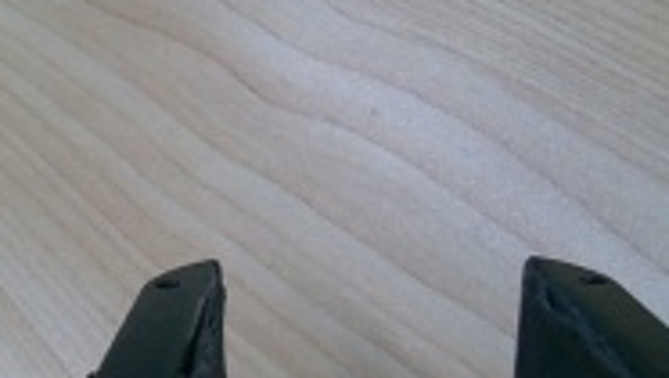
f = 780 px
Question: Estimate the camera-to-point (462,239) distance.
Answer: 0.150 m

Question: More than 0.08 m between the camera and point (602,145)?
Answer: yep

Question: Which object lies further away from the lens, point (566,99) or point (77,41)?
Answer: point (77,41)

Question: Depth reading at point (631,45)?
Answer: 0.165 m

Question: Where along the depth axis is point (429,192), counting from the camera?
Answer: 0.157 m

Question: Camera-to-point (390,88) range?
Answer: 0.170 m

